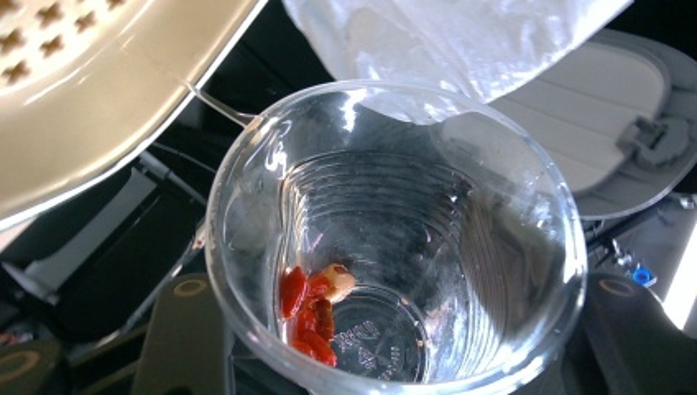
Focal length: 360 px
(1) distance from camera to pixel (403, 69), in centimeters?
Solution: 23
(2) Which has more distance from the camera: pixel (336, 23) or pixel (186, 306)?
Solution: pixel (336, 23)
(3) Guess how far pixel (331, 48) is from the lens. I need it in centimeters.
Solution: 26
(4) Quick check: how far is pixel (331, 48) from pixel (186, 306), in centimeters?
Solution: 23
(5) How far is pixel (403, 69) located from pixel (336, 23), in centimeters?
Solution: 5
